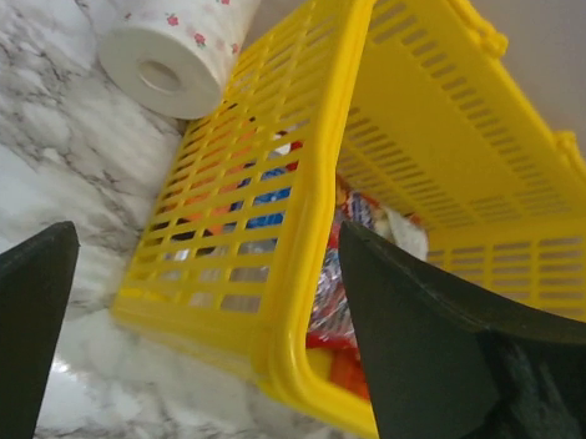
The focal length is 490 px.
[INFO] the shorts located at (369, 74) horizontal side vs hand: not visible
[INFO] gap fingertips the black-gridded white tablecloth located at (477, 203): not in frame
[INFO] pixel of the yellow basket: (409, 102)
